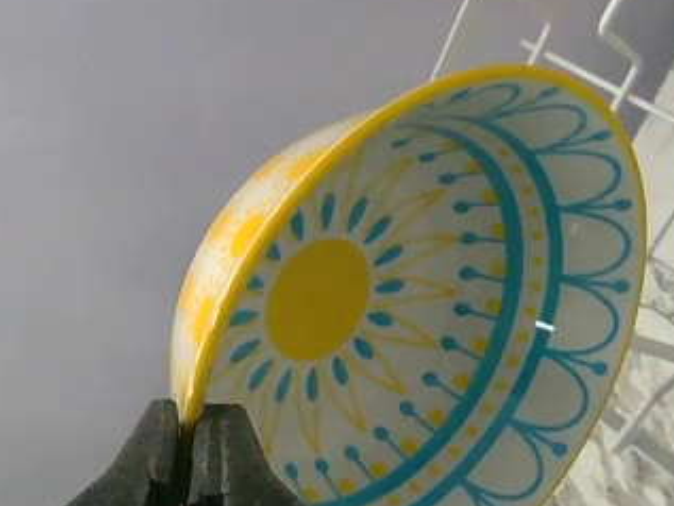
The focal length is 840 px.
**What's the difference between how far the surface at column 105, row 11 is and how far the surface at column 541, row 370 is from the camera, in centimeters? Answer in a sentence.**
Taking the surface at column 541, row 370 as the reference, the surface at column 105, row 11 is farther away by 32.1 cm.

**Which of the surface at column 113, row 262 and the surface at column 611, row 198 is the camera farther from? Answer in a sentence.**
Between the surface at column 113, row 262 and the surface at column 611, row 198, the object deeper in the scene is the surface at column 113, row 262.

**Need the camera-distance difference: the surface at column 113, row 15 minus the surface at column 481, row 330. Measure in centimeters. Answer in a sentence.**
The front-to-back separation from the surface at column 481, row 330 back to the surface at column 113, row 15 is 32.4 cm.

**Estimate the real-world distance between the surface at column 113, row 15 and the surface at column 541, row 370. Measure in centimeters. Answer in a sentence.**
The vector from the surface at column 113, row 15 to the surface at column 541, row 370 has a length of 41.4 cm.

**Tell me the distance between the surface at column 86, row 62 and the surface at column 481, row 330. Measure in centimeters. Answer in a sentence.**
The straight-line distance between the surface at column 86, row 62 and the surface at column 481, row 330 is 41.1 cm.

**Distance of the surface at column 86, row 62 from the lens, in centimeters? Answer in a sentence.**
Relative to the camera, the surface at column 86, row 62 sits at a depth of 53.3 cm.

